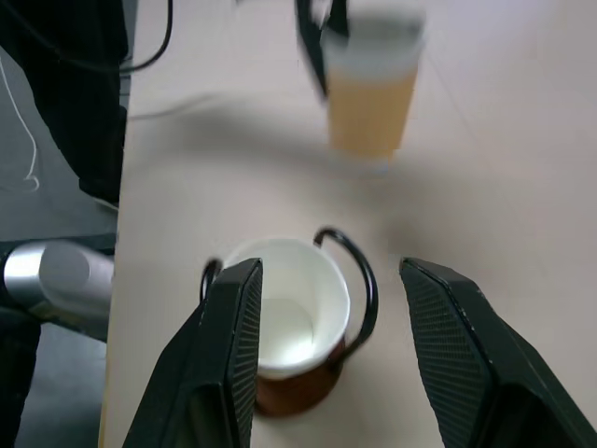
The depth offset of point column 291, row 325 relative to point column 159, row 368 is 20 centimetres.
In this image, the depth of point column 432, row 355 is roughly 8 centimetres.
Point column 390, row 103 appears at a camera distance of 23 centimetres.
Along the depth axis, point column 72, row 120 lies beyond point column 233, row 124 by 50 centimetres.
